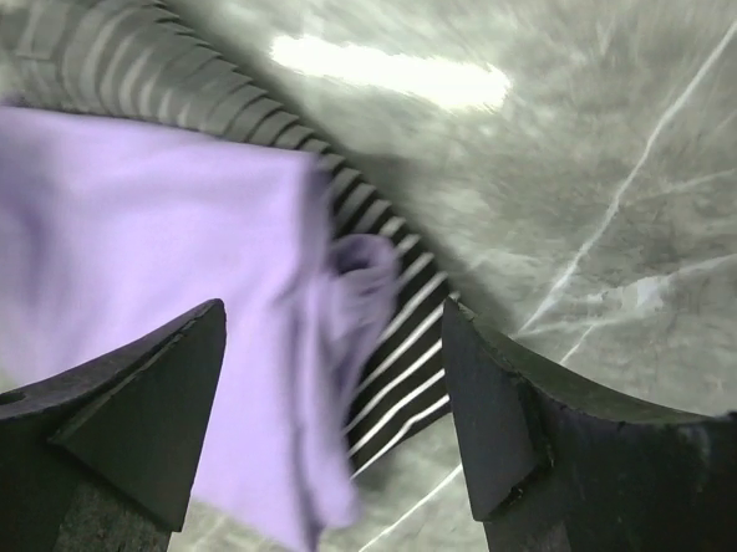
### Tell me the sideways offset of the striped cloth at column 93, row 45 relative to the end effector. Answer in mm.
left 125

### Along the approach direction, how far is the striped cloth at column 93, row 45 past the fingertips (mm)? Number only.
154

